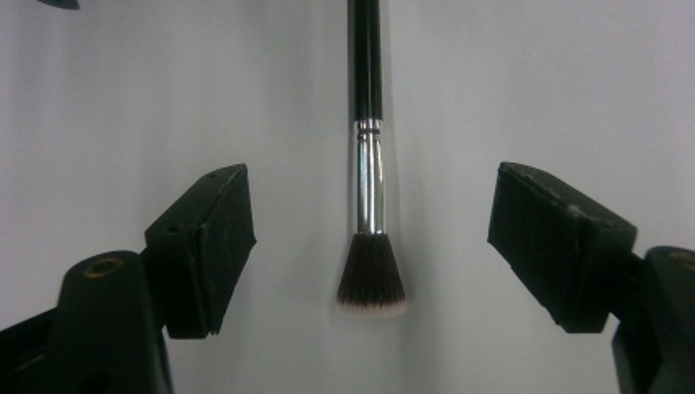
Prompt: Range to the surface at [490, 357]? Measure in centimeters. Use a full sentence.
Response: Relative to the camera, the surface at [490, 357] sits at a depth of 14.5 centimeters.

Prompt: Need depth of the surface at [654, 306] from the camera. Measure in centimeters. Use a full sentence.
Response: Relative to the camera, the surface at [654, 306] sits at a depth of 5.9 centimeters.

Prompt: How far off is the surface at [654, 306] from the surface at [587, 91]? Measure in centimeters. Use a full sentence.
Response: The surface at [587, 91] and the surface at [654, 306] sit about 13.2 centimeters from each other.

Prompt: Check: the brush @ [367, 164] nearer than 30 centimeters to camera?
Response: yes

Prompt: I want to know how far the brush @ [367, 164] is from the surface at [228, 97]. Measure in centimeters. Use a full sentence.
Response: The estimated distance from the surface at [228, 97] to the brush @ [367, 164] is 6.9 centimeters.

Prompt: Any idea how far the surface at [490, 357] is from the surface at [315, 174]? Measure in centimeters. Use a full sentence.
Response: The distance of the surface at [490, 357] from the surface at [315, 174] is about 10.5 centimeters.

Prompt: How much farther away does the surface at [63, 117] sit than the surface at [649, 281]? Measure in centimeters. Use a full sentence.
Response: The additional distance from the camera to the surface at [63, 117], beyond the surface at [649, 281], is 9.6 centimeters.

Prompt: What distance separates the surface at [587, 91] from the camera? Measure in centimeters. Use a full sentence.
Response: Seen from the camera, the surface at [587, 91] lies at a depth of 15.9 centimeters.

